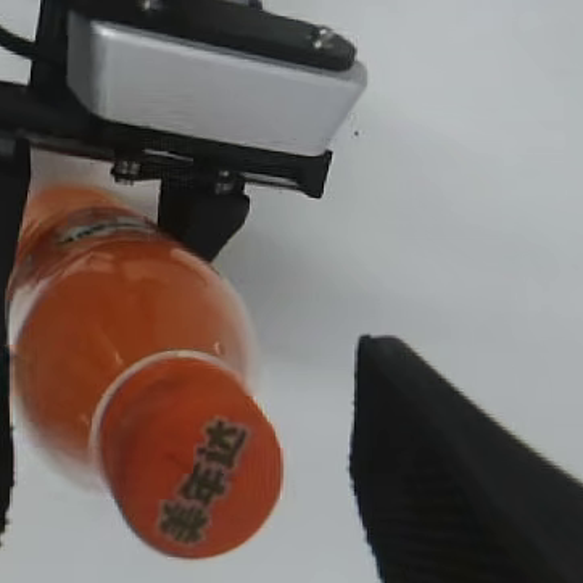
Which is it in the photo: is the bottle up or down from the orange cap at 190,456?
up

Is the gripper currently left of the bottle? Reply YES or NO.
NO

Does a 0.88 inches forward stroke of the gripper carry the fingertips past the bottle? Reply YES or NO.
NO

